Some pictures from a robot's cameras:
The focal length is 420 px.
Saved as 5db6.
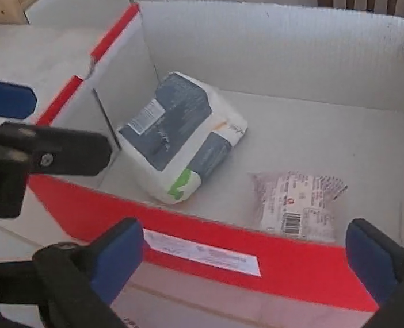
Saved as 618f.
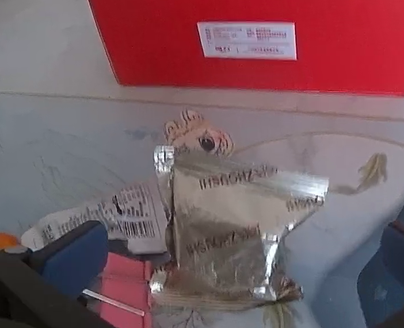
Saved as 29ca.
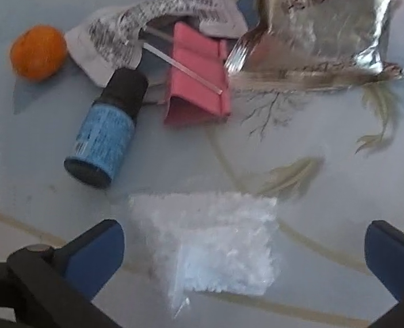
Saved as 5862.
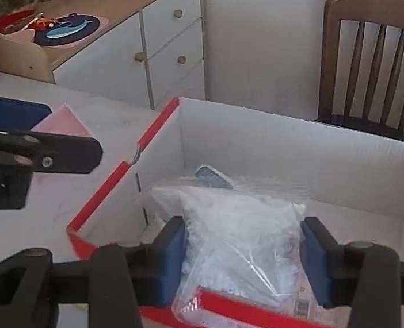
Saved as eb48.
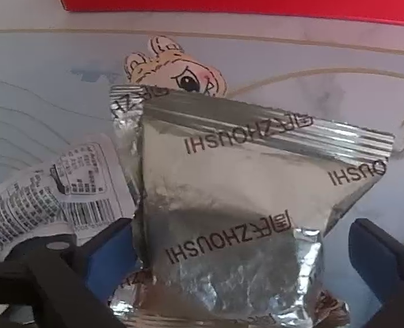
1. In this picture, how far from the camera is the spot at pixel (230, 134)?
approx. 13.3 centimeters
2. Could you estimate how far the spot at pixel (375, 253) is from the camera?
approx. 10.7 centimeters
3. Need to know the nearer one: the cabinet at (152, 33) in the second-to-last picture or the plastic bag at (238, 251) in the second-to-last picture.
the plastic bag
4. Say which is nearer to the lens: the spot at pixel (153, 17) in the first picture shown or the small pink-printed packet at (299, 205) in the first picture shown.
the small pink-printed packet at (299, 205) in the first picture shown
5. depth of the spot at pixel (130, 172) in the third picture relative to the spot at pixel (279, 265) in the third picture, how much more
approx. 3.7 centimeters
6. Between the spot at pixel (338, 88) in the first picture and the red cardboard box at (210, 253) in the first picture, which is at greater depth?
the spot at pixel (338, 88) in the first picture
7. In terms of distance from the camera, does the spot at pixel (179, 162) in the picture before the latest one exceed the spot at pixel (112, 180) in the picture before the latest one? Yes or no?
yes
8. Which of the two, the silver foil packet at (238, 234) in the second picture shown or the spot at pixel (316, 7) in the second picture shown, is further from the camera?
the spot at pixel (316, 7) in the second picture shown
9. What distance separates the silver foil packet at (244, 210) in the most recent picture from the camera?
approx. 13.0 centimeters
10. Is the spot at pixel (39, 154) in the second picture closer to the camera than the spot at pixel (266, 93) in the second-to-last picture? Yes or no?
yes
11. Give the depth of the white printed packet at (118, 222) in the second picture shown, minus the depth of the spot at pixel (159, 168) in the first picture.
-4.7 centimeters
